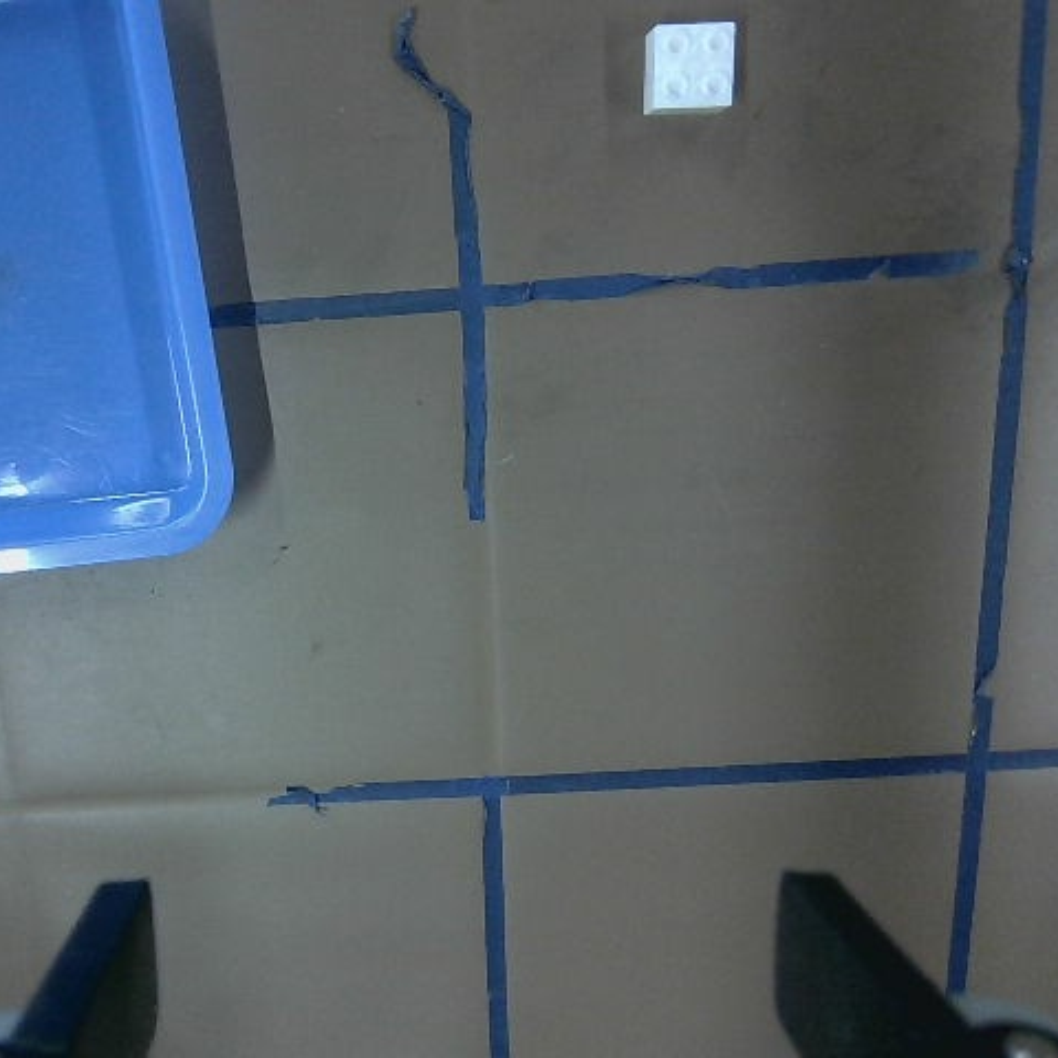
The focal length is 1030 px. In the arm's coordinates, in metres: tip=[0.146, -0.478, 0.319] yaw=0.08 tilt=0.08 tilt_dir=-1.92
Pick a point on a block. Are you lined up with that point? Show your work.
Block: pixel (691, 56)
Going straight down, the gripper lands at: (433, 525)
Offset right in the picture: about 0.105 m
Offset up in the picture: about 0.194 m
Picture right, in the arm's axes = (cos(yaw), sin(yaw)) = (cos(0.08), sin(0.08)) = (0.997, 0.080)
Picture up, in the arm's axes = (-sin(yaw), cos(yaw)) = (-0.080, 0.997)
Move = offset right * picture right + offset up * picture up = 0.105 * (0.997, 0.080) + 0.194 * (-0.080, 0.997) = (0.089, 0.202) m
Target = tip + move = (0.146, -0.478) + (0.089, 0.202) = (0.235, -0.276) m
Distance to move = sqrt(0.089^2 + 0.202^2) = 0.221 m
Lined up (within 0.02 m)? 0.221 >= 0.02, so no
